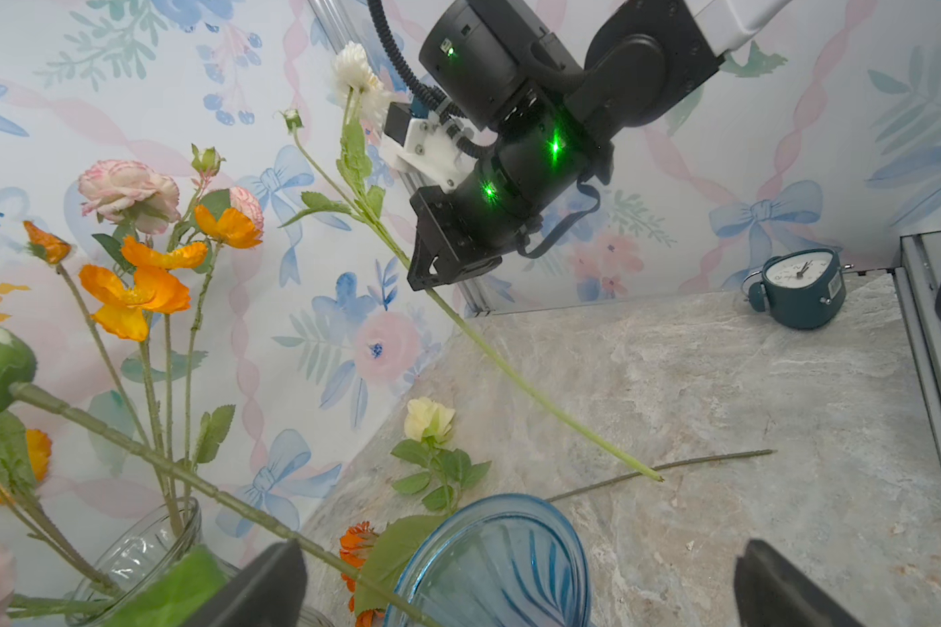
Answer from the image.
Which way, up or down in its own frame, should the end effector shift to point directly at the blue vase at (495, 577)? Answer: For pointing at the blue vase at (495, 577), the required vertical shift in the gripper's frame is down.
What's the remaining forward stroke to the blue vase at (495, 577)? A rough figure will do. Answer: The remaining forward travel before the fingers are even with the blue vase at (495, 577) is 9 centimeters.
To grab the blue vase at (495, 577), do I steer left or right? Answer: With respect to the fingers, the blue vase at (495, 577) is located on the left.
